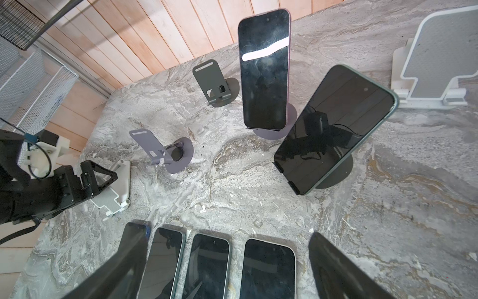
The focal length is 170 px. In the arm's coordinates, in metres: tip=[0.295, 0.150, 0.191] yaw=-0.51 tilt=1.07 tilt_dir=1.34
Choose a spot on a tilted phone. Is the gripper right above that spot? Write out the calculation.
Tilted phone: pixel (333, 129)
Spot straight below the gripper: (280, 246)
Error right in the picture: about 0.089 m
Error up in the picture: about 0.103 m
Picture right, in the arm's axes = (cos(yaw), sin(yaw)) = (cos(-0.51), sin(-0.51)) = (0.873, -0.488)
Picture up, in the arm's axes = (-sin(yaw), cos(yaw)) = (0.488, 0.873)
Move = error right * picture right + error up * picture up = 0.089 * (0.873, -0.488) + 0.103 * (0.488, 0.873) = (0.128, 0.046) m
Target = tip + move = (0.295, 0.150) + (0.128, 0.046) = (0.423, 0.196) m
Distance to move = sqrt(0.128^2 + 0.046^2) = 0.136 m
Lined up (within 0.02 m)? 0.136 >= 0.02, so no
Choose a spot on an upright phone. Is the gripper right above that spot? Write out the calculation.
Upright phone: pixel (264, 70)
Spot straight below the gripper: (280, 246)
Error right in the picture: about 0.030 m (measured parallel to the ground, though from here the point appears left of the landing spot)
Error up in the picture: about 0.203 m
Picture right, in the arm's axes = (cos(yaw), sin(yaw)) = (cos(-0.51), sin(-0.51)) = (0.873, -0.488)
Picture up, in the arm's axes = (-sin(yaw), cos(yaw)) = (0.488, 0.873)
Move = error right * picture right + error up * picture up = 0.030 * (0.873, -0.488) + 0.203 * (0.488, 0.873) = (0.125, 0.163) m
Target = tip + move = (0.295, 0.150) + (0.125, 0.163) = (0.420, 0.313) m
Distance to move = sqrt(0.125^2 + 0.163^2) = 0.205 m
Lined up (within 0.02 m)? 0.205 >= 0.02, so no
